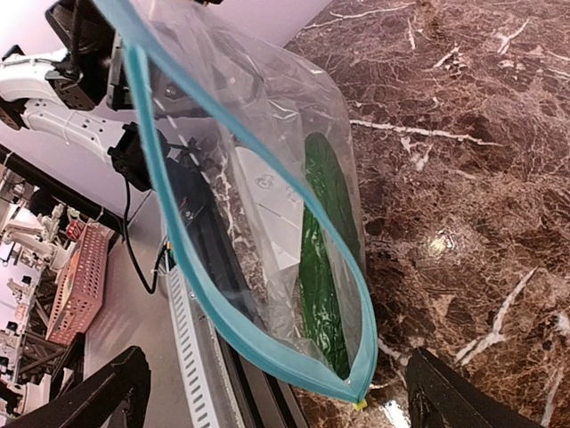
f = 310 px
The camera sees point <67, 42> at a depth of 21 cm.
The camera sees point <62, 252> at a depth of 108 cm.
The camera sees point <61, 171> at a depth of 60 cm.
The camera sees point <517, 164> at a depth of 17 cm.
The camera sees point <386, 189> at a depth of 24 cm.
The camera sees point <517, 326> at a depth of 13 cm.
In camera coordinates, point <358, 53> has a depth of 37 cm.
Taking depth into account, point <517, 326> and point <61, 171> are 82 cm apart.
